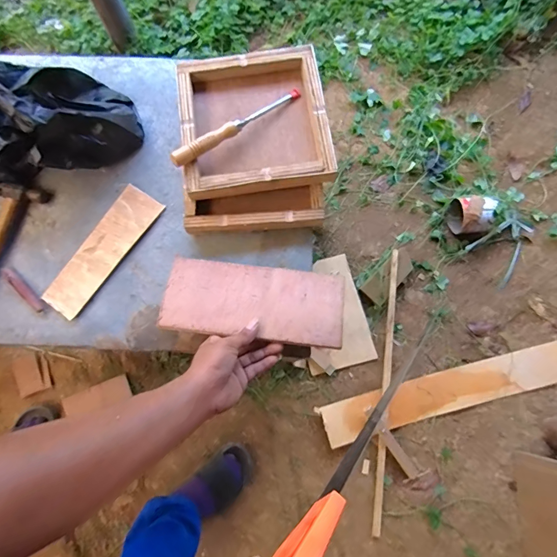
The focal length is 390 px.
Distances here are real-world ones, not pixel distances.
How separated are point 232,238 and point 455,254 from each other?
833mm

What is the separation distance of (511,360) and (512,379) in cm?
5.4

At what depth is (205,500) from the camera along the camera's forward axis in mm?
1059

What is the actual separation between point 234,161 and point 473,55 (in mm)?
1097

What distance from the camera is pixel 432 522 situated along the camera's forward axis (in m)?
1.064

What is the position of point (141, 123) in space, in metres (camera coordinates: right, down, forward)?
(-0.238, -0.268, 0.663)

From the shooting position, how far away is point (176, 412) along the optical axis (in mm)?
430

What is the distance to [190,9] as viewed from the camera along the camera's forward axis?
1.307 meters

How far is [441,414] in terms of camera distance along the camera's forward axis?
112.9 centimetres

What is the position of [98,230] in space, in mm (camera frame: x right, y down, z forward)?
(-296, -79, 631)

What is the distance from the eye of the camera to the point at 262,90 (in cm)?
63.3

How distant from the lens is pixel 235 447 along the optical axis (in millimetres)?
1102

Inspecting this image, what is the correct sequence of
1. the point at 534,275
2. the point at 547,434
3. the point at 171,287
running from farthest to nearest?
the point at 534,275 > the point at 547,434 > the point at 171,287

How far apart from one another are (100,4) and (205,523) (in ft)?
4.757

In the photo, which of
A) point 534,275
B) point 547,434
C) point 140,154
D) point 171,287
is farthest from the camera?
point 534,275

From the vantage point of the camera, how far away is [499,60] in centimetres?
130.7

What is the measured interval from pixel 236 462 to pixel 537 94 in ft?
4.983

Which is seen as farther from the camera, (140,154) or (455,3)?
(455,3)

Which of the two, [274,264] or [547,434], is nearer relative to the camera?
[274,264]

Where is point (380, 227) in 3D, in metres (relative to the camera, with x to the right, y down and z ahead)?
(0.320, -0.161, 1.239)

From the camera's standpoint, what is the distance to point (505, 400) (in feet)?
3.716

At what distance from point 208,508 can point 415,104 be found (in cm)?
137.0
